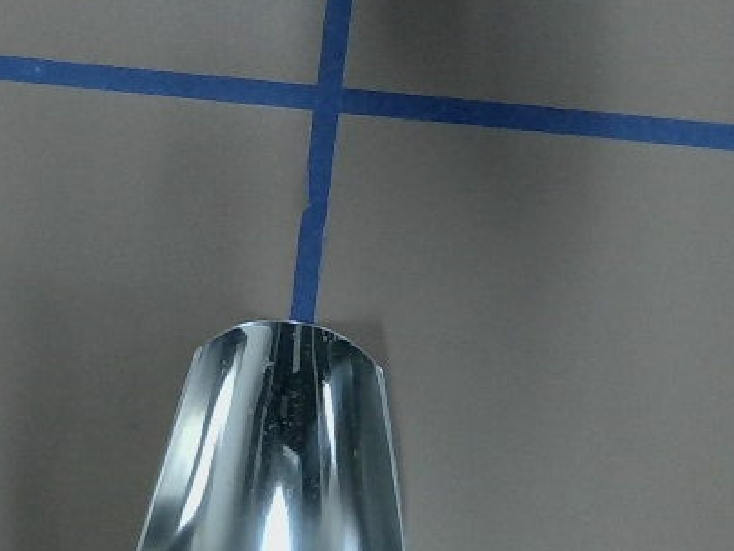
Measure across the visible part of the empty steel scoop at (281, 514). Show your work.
Actual span ≈ 9.3 cm
Opposite edges: (148, 514), (400, 514)
Span in pixels = 400 - 148 = 252 px
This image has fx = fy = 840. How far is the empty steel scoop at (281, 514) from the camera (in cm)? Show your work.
Depth = focal length × actual span / span in pixels = 840 × 9.3 / 252 = 31.0 cm
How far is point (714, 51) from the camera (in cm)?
32.6
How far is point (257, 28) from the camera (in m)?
0.340
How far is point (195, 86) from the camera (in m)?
0.341
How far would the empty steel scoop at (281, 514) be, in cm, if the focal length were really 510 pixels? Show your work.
Depth = focal length × actual span / span in pixels = 510 × 9.3 / 252 = 18.8 cm
